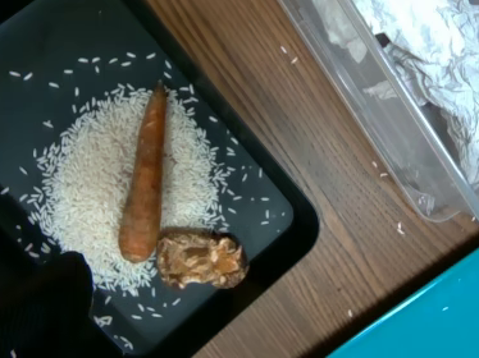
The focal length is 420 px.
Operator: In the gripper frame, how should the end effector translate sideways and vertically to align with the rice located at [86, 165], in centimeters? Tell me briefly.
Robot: You'd move 14.7 centimeters left and 8.3 centimeters down.
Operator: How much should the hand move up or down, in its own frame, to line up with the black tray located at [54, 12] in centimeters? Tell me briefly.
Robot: Around 1.8 centimeters up, I think.
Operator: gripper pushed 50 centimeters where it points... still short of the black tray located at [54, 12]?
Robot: nope
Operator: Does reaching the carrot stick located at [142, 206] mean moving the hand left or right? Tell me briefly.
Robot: I'm going with left.
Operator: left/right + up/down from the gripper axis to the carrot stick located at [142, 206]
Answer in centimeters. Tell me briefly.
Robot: Move 10.0 centimeters left and 9.8 centimeters down.
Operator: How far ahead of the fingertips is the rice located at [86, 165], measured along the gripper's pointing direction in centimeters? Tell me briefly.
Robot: Approx. 18.5 centimeters.
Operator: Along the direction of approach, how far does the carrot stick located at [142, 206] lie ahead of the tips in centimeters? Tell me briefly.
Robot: Roughly 15.8 centimeters ahead of the tips.
